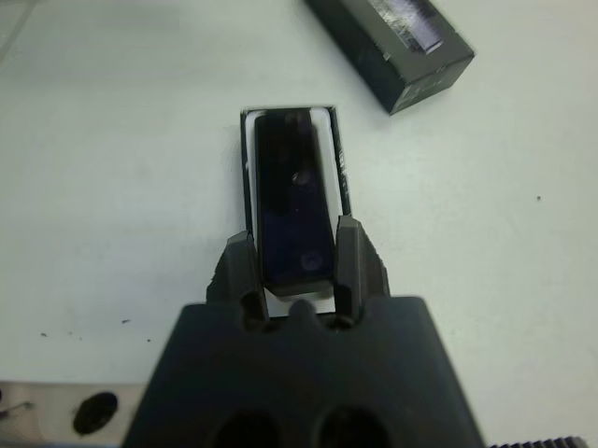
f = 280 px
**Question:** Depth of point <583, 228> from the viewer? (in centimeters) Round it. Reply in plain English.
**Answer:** Point <583, 228> appears at a camera distance of 17 centimeters.

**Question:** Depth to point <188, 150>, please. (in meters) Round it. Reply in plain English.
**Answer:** The camera sees point <188, 150> at a depth of 0.16 meters.

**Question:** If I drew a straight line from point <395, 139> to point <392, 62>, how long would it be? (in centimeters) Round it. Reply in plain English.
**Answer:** From point <395, 139> to point <392, 62> it is 4 centimeters.

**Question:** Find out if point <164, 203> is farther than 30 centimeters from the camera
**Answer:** no

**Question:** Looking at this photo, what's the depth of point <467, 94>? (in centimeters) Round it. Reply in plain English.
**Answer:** Measured from the camera, point <467, 94> is 19 centimeters away.

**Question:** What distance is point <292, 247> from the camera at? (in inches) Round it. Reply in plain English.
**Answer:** From the lens, point <292, 247> is about 5 inches away.

